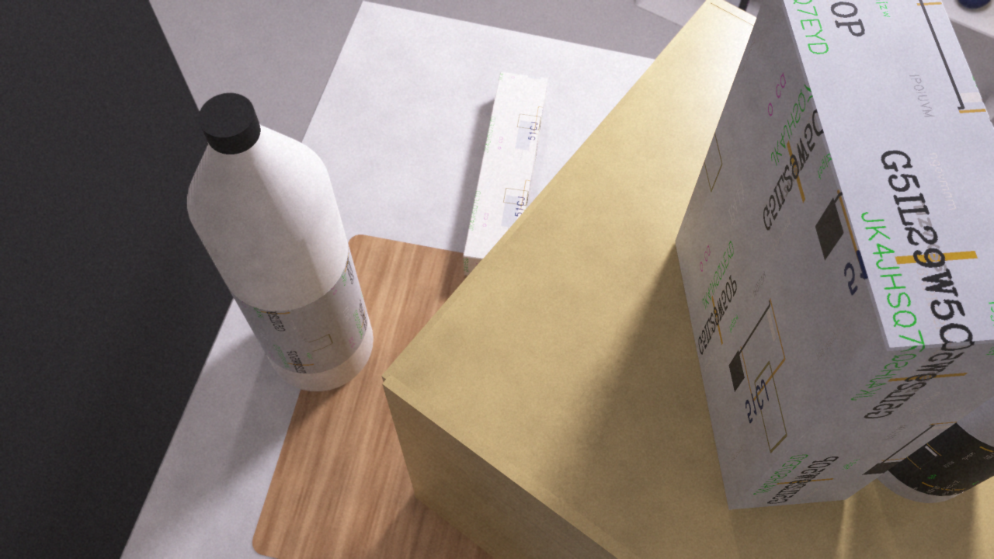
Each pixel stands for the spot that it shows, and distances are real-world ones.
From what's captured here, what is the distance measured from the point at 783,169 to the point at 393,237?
51.0 centimetres

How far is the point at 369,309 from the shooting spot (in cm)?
78.6

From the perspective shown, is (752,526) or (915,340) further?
(752,526)

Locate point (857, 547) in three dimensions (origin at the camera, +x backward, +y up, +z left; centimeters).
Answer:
(-45.4, -13.3, -17.9)

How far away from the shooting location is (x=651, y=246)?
0.531 metres

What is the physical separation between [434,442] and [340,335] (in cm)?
19.0

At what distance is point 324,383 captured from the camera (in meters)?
0.738

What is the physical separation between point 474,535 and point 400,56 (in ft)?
1.590

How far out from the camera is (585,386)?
19.36 inches

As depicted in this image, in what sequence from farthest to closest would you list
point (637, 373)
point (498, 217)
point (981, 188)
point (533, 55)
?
point (533, 55) → point (498, 217) → point (637, 373) → point (981, 188)

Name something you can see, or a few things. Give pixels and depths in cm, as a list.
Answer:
- box [506, 163]: 81.3 cm

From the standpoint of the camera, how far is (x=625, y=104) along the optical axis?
22.77 inches

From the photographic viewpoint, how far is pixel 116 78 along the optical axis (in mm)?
1029

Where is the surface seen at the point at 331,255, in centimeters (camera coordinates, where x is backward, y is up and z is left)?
(-59.6, 1.6, 10.8)

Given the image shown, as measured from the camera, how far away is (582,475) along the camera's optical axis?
46.9 cm

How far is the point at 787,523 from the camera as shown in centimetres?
45.9

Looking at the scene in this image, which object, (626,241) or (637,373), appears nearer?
(637,373)

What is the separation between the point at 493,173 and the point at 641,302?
1.061 ft
